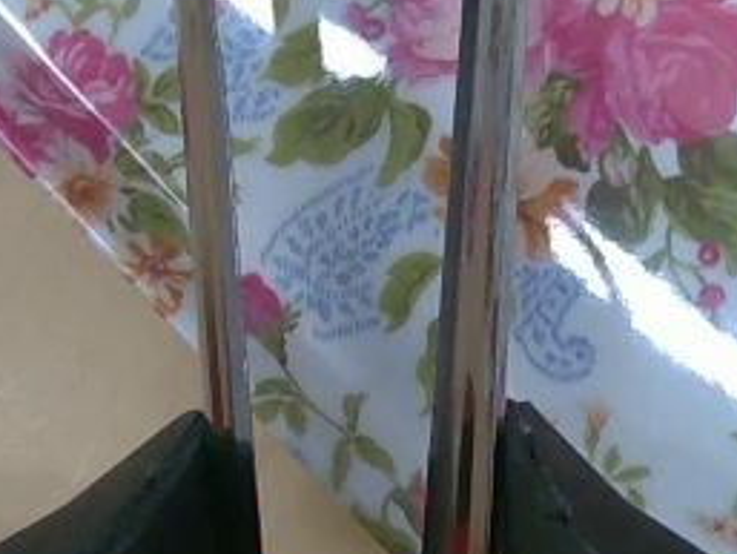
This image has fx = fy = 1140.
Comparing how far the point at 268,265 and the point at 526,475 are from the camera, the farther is the point at 268,265.
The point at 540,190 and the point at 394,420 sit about 1.7 inches from each other.
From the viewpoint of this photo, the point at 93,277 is 7.4 inches away.
